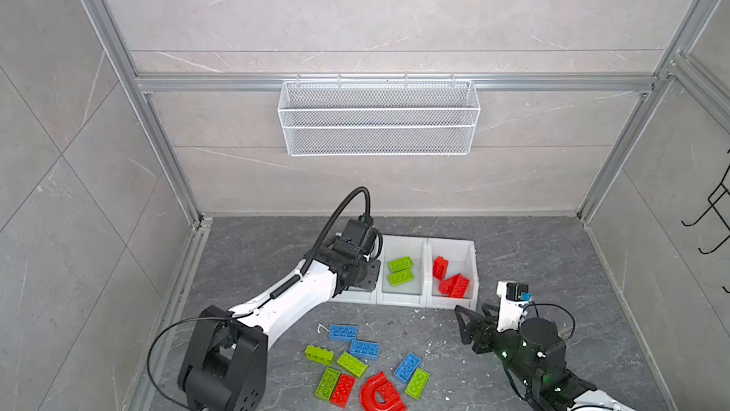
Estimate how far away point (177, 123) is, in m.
1.03
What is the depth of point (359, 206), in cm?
125.1
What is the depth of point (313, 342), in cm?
95.9
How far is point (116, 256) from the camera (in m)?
0.91
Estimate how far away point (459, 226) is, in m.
1.21
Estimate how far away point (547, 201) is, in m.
1.25
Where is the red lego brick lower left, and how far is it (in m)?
(343, 389), 0.875 m
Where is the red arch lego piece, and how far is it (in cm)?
(379, 397), 88.1 cm
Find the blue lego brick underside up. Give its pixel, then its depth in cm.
(403, 372), 90.4 cm
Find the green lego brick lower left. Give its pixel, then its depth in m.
(326, 387), 0.882 m
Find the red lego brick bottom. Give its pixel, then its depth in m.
(458, 284), 1.021 m
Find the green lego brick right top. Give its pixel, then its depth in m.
(400, 277), 1.078 m
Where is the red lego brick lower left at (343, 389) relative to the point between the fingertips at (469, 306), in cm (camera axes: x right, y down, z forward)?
-26.4, 18.3, 3.1
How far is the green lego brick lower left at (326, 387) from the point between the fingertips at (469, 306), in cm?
35.1
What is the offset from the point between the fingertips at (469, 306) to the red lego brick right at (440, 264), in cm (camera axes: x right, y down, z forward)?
-2.6, -7.9, 20.1
